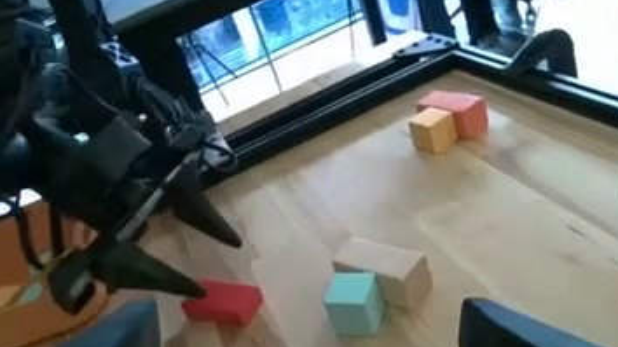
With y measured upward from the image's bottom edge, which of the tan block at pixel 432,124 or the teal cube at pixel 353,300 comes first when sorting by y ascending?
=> the teal cube
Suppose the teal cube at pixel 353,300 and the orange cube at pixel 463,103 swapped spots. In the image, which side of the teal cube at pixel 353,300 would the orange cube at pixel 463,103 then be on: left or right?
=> left
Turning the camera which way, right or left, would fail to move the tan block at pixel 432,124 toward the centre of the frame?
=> left
